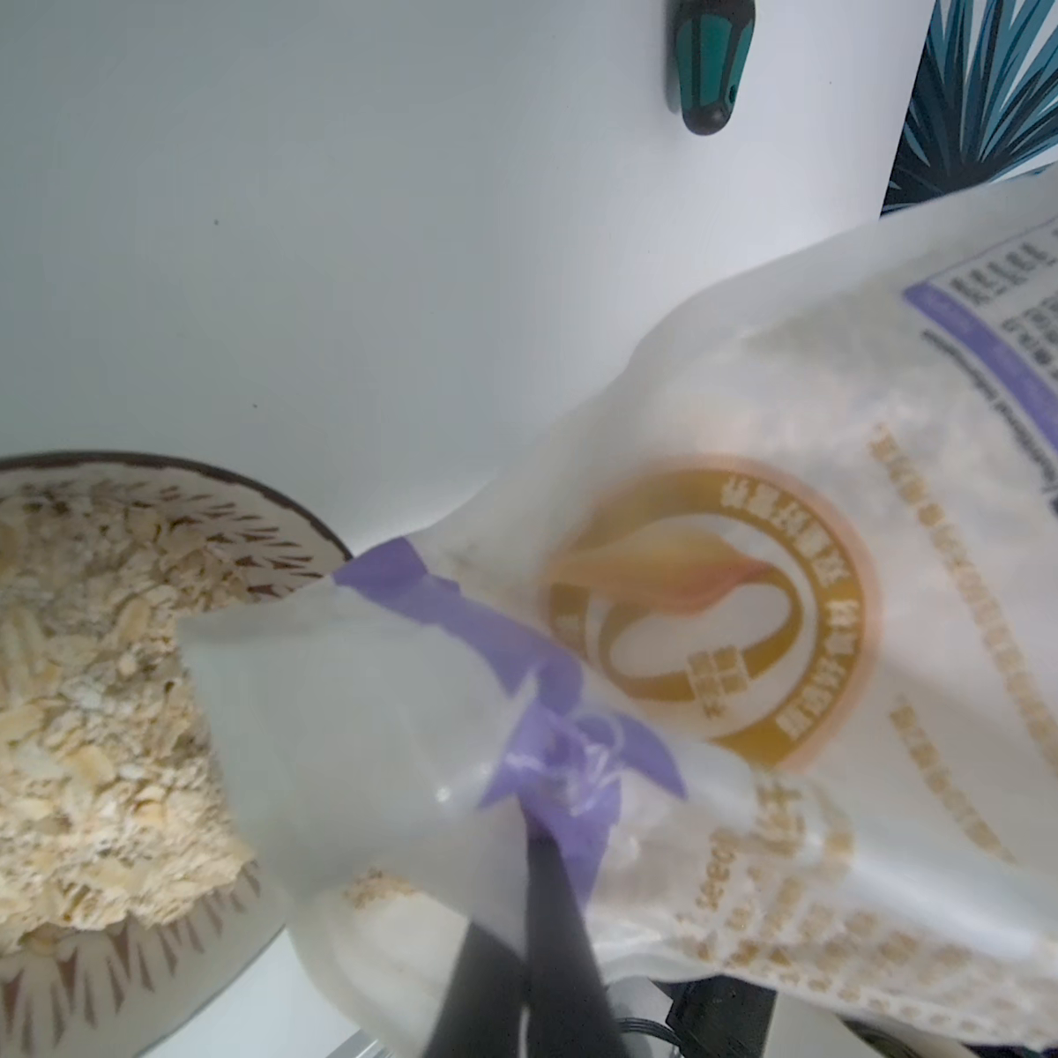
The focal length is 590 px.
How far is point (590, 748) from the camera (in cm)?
8.2
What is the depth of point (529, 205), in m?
0.210
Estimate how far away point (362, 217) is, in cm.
16.6
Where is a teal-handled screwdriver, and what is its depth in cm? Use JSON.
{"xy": [712, 82], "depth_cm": 23.6}
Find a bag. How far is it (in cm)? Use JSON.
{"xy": [866, 633], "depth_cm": 8.4}
